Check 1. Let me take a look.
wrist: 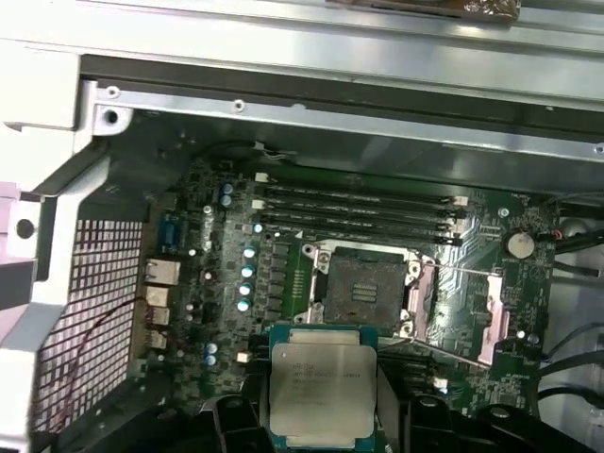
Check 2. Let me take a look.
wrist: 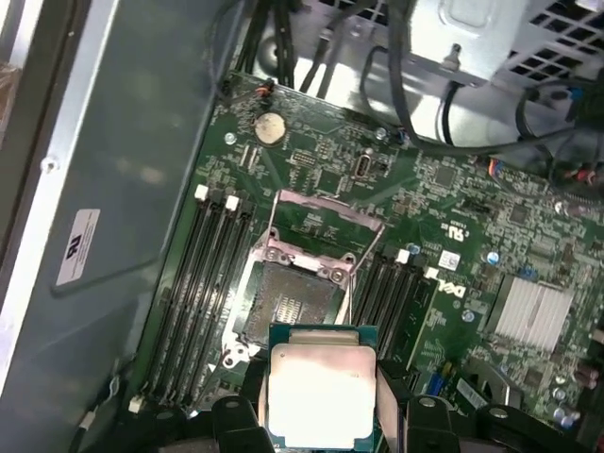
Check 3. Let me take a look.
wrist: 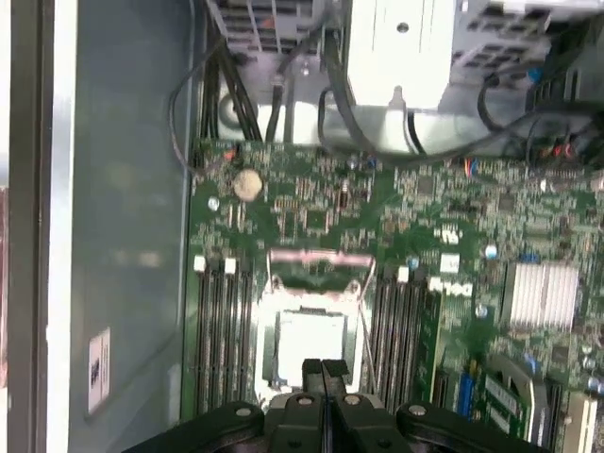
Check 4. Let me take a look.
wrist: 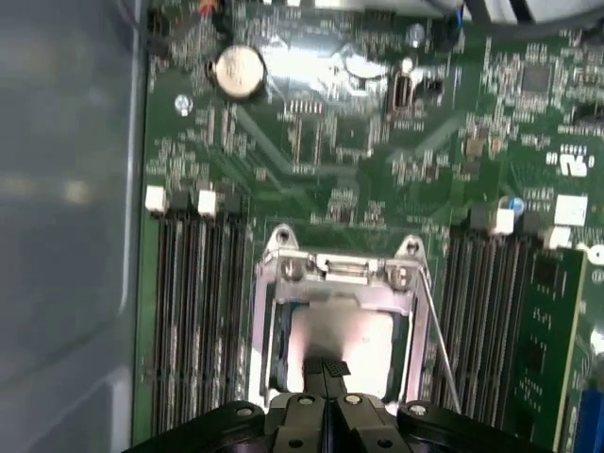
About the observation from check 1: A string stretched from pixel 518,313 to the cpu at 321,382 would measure 213 mm.
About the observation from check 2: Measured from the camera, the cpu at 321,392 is 149 mm away.
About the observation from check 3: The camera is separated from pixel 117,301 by 172 mm.
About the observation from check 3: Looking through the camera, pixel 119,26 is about 156 mm away.
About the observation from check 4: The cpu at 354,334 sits 159 mm from the camera.
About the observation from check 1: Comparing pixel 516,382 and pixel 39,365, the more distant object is pixel 516,382.
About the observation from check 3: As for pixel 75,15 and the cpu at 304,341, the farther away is the cpu at 304,341.
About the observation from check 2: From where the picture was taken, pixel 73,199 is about 130 mm away.
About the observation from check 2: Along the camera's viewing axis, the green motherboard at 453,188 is 257 mm out.
